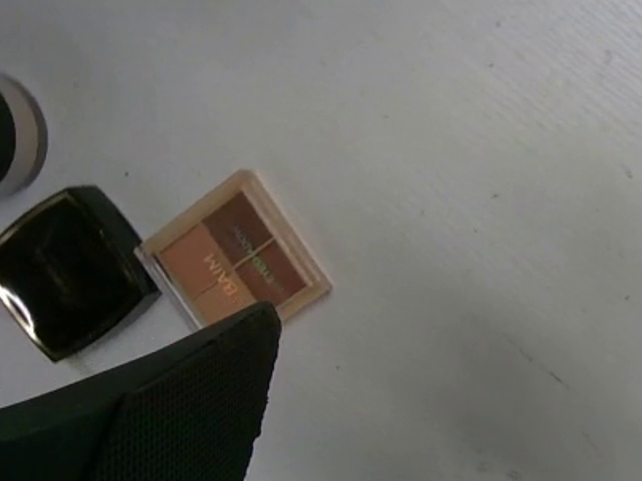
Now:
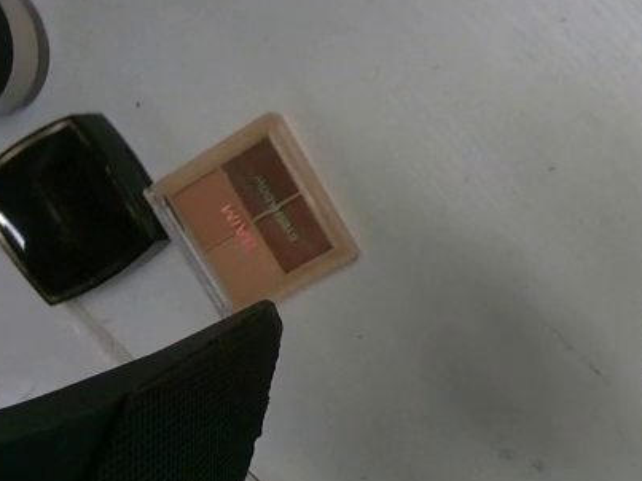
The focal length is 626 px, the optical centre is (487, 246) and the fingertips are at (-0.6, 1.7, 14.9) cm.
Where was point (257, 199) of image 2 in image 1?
[236, 247]
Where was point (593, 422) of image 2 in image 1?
[561, 429]
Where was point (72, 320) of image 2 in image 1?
[74, 375]
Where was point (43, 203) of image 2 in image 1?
[45, 268]
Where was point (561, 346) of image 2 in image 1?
[523, 358]
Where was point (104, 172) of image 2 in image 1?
[98, 236]
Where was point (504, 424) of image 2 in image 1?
[479, 438]
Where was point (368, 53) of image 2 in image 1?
[325, 110]
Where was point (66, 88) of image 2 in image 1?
[62, 165]
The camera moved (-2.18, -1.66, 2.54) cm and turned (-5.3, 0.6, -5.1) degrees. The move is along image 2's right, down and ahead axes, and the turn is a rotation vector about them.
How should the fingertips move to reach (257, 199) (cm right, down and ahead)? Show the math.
Match in image 1: (236, 247)
Lens distortion: small
With the camera's turn undone = (236, 247) rotated by (5.3, -0.6, 5.1) degrees = (230, 166)
Parallax in y = 166 - 199 = -33 px
Pixels from centre = 166 - 246 = -80 px
Depth = (focal length · move down - pixels from centre · move ahead) / parallax = (626 · (-1.66) - (-80) · 2.54) / (-33) = (-1039.16 - (-203.2)) / (-33) = -835.96 / (-33) = 25.3 cm
Right of the camera = (x - centre x) · depth / focal length = (257 - 487) · 25.3 / 626 = -9.3 cm
Down from the camera = (y - centre y) · depth / focal length = (199 - 246) · 25.3 / 626 = -1.9 cm
From the fingertips = (right, down, depth) - fingertips = (-9.3, -1.9, 25.3) - (-0.6, 1.7, 14.9) = (-8.7, -3.6, 10.4) cm
Between the fingers? no
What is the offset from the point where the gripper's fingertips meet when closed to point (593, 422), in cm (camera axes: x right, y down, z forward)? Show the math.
Match in image 1: (561, 429)
Lens distortion: small
With the camera's turn undone = (561, 429) rotated by (5.3, -0.6, 5.1) degrees = (539, 373)
Parallax in x = 539 - 593 = -54 px
Pixels from centre = 539 - 487 = 52 px
Depth = (focal length · move right - pixels from centre · move ahead) / parallax = (626 · (-2.18) - 52 · 2.54) / (-54) = (-1364.68 - 132.08) / (-54) = -1496.76 / (-54) = 27.7 cm
Right of the camera = (x - centre x) · depth / focal length = (593 - 487) · 27.7 / 626 = 4.7 cm
Down from the camera = (y - centre y) · depth / focal length = (422 - 246) · 27.7 / 626 = 7.8 cm
From the fingertips = (right, down, depth) - fingertips = (4.7, 7.8, 27.7) - (-0.6, 1.7, 14.9) = (5.3, 6.1, 12.8) cm
Between the fingers? no
